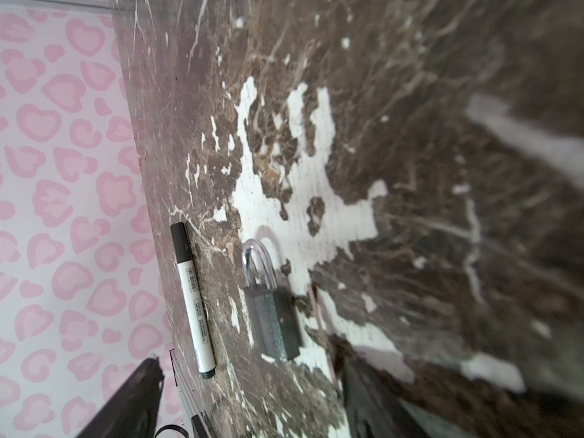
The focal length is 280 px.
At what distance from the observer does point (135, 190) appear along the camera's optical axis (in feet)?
1.900

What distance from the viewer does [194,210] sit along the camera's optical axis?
0.781 ft

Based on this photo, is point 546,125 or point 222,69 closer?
point 546,125

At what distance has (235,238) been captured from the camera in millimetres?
169

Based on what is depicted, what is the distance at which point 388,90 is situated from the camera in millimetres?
72

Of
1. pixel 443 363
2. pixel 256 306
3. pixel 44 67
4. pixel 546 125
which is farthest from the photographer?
pixel 44 67

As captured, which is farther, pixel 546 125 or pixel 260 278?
pixel 260 278

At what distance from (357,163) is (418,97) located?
0.071 feet

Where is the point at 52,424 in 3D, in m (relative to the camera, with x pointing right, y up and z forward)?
(-0.471, -0.378, 0.490)

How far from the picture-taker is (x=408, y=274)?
77mm

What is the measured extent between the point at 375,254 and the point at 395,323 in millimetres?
18

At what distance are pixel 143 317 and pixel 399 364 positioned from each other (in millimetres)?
641

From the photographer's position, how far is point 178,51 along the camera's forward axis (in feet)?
0.651

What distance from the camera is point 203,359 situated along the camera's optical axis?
25.9 centimetres

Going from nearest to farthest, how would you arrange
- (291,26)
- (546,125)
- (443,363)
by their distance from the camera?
(546,125) < (443,363) < (291,26)

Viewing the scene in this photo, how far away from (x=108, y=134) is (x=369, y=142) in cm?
64.8

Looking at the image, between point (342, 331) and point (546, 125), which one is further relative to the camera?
point (342, 331)

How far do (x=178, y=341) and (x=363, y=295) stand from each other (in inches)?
18.66

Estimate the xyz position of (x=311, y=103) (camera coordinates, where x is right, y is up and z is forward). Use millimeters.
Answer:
(6, 36, 94)

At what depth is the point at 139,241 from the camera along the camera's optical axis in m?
0.584

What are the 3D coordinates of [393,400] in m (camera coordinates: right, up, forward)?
(0.025, -0.044, 0.078)

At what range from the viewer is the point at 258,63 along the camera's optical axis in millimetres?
115

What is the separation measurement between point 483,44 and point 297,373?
0.129 m
